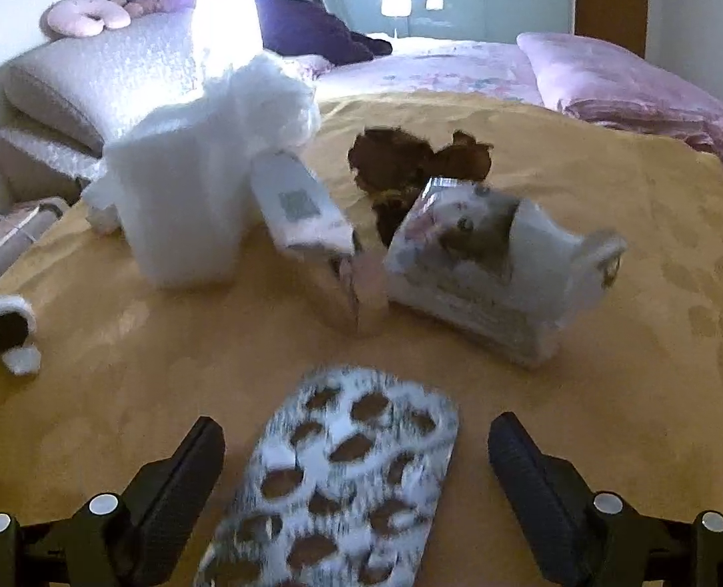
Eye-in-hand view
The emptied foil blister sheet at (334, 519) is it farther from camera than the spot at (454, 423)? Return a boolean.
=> false
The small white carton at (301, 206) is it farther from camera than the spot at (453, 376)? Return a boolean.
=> true
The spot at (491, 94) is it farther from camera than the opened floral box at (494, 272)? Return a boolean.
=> true
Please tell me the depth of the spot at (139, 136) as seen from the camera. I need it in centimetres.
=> The camera is 13.6cm from the spot at (139, 136).
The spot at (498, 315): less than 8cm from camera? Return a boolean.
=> false
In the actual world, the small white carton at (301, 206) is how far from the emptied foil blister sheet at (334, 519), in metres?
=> They're about 0.121m apart.
